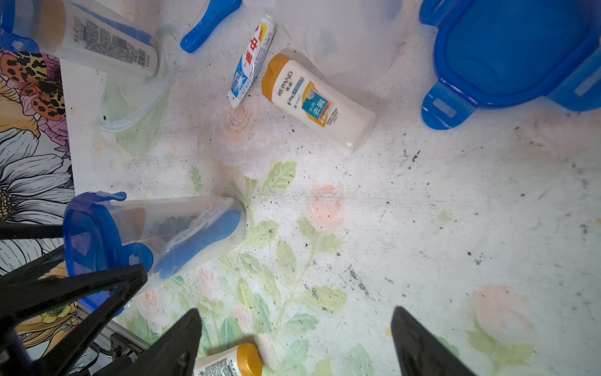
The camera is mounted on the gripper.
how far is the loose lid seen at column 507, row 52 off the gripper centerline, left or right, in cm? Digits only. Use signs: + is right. 14.4
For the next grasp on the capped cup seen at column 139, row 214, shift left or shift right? left
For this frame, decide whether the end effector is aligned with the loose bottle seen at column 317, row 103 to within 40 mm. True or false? false
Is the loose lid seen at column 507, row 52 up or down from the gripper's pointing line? up
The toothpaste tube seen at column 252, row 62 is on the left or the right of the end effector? left
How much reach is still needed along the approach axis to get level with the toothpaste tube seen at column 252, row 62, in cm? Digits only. 21.0
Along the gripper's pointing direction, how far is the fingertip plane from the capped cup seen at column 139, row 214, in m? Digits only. 0.084
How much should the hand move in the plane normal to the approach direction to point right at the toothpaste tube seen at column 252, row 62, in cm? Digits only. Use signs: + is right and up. -5.0, 10.8
